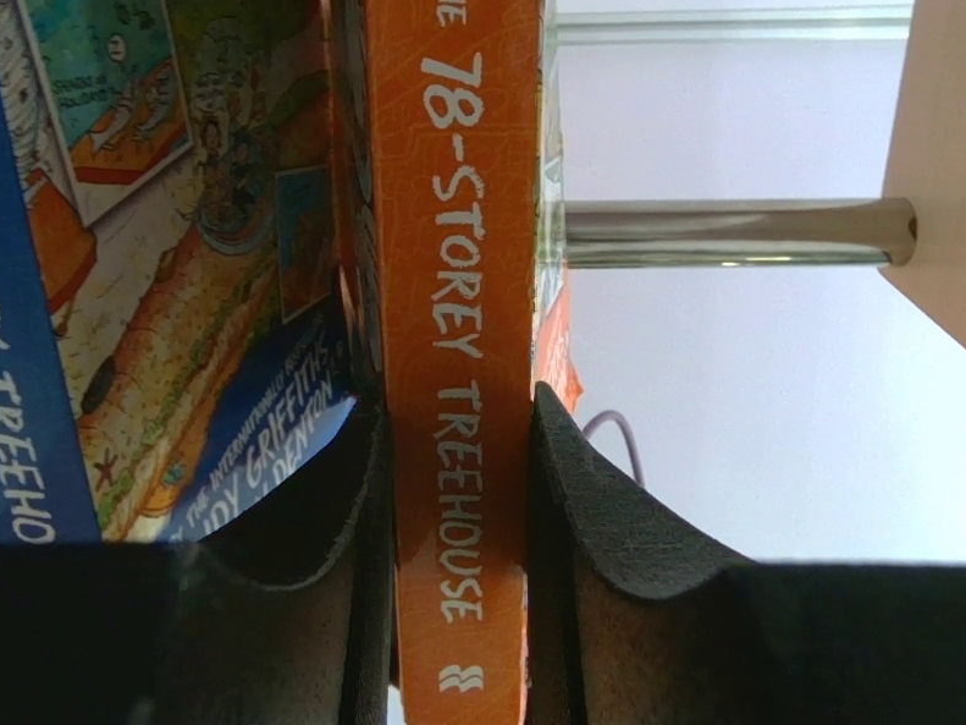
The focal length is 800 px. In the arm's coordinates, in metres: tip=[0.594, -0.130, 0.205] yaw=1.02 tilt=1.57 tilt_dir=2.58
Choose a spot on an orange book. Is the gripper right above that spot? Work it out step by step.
Orange book: pixel (468, 210)
Going straight down, the gripper lands at: (173, 405)
Error right in the image ≈ -0.052 m (measured in the arm's xy plane; from this camera angle, the point appears right of the landing spot)
Error up in the image ≈ -0.005 m (measured in the arm's xy plane; from this camera angle, the point appears above the landing spot)
Image right, in the arm's axes = (cos(yaw), sin(yaw)) = (cos(1.02), sin(1.02)) = (0.523, 0.852)
Image up, in the arm's axes = (-sin(yaw), cos(yaw)) = (-0.852, 0.523)
Move = error right · image right + error up · image up = -0.052 · (0.523, 0.852) + (-0.005) · (-0.852, 0.523) = (-0.023, -0.047) m
New position = tip + move = (0.594, -0.130) + (-0.023, -0.047) = (0.571, -0.177) m
Distance to move = √((-0.023)² + (-0.047)²) = 0.052 m
Lined up (within 0.02 m)? 0.052 ≥ 0.02, so no
